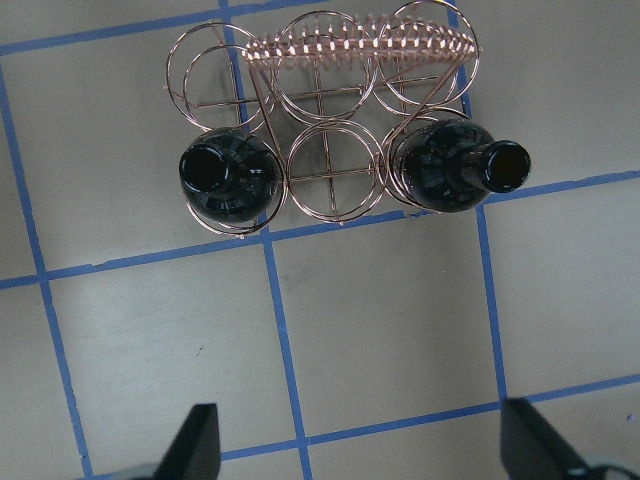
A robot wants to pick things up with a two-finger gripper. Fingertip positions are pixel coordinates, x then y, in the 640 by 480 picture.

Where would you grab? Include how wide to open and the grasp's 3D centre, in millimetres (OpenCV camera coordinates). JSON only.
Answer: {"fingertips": [[483, 230], [485, 106]], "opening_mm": 76, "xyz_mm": [97, -42, 284]}

